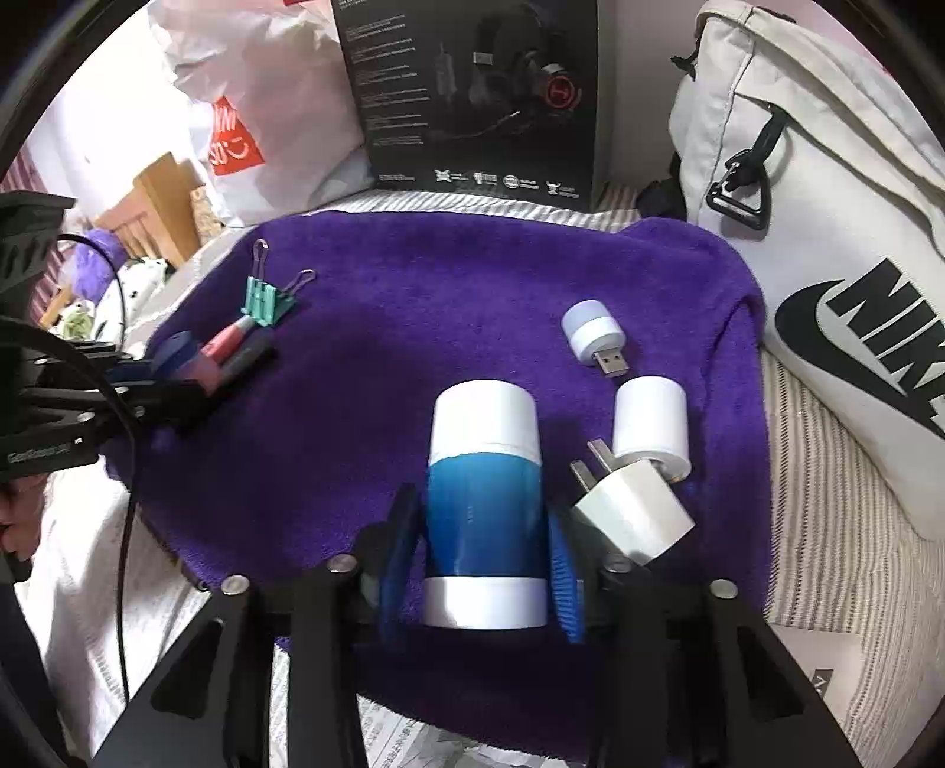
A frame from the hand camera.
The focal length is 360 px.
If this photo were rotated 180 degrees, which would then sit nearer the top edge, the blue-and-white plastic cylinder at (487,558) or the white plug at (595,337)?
The blue-and-white plastic cylinder

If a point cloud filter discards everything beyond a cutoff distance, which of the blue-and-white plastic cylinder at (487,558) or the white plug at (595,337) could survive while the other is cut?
The blue-and-white plastic cylinder

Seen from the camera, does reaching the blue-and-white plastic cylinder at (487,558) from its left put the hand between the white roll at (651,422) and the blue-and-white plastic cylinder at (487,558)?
No

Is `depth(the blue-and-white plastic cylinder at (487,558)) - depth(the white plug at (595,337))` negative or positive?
Negative

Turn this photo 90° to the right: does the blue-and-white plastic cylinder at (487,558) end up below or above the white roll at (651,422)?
Above

